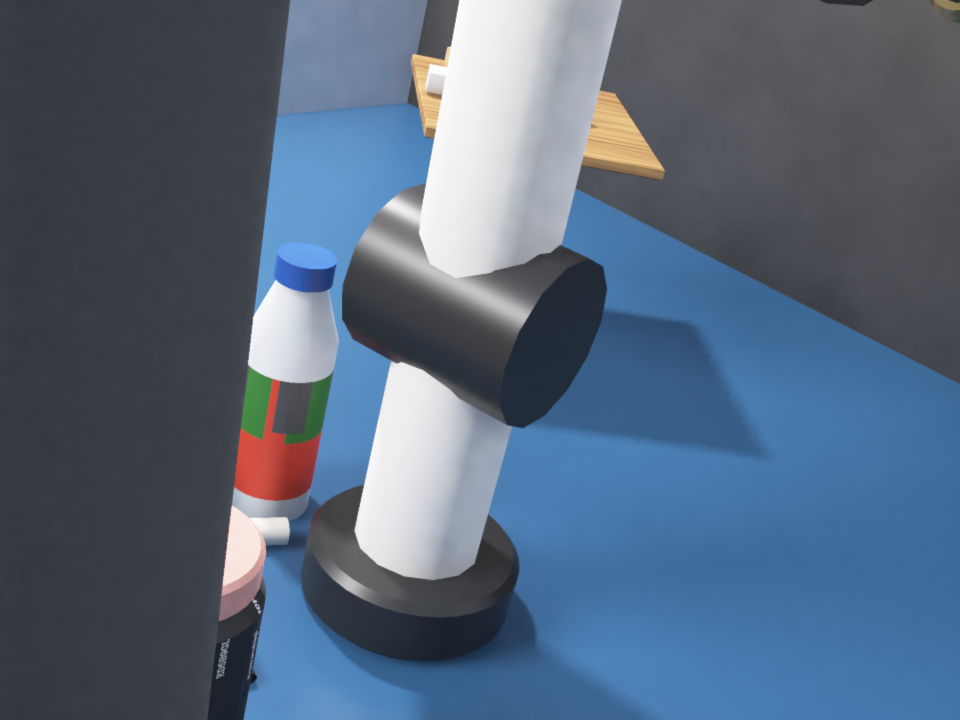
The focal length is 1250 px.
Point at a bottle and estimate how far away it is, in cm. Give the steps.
Location: (287, 385)
Edge pixels: (274, 517), (306, 243)
Span in pixels = √((306 - 274)² + (517 - 243)²) = 276 px
Real span ≈ 15.0 cm
Distance from the camera = focal length · real span / span in pixels = 1250 · 15.0 / 276 = 67.9 cm
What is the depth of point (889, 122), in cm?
104.1
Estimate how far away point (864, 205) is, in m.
1.071
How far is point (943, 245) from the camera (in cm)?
103.3
